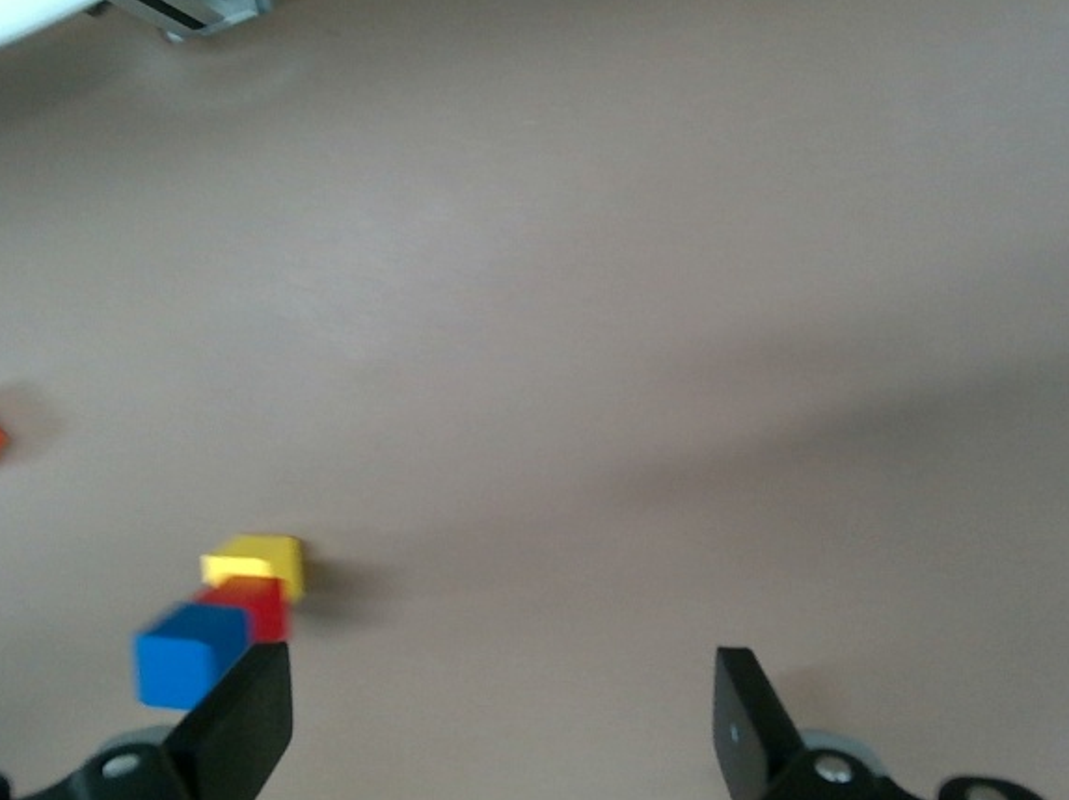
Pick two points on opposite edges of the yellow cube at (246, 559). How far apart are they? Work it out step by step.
Physical size: about 6.8 cm
Opposite edges: (212, 552), (301, 571)
Size in the image = sqrt((301 - 212)^2 + (571 - 552)^2) = 91 px
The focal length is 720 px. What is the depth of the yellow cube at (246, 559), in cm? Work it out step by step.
Distance = focal length * physical size / size in the image = 720 * 6.8 / 91 = 53.8 cm
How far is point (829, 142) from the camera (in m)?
0.485
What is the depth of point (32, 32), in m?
0.531
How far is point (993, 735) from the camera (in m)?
0.550
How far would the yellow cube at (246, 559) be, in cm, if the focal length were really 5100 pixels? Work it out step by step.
Distance = focal length * physical size / size in the image = 5100 * 6.8 / 91 = 381.1 cm
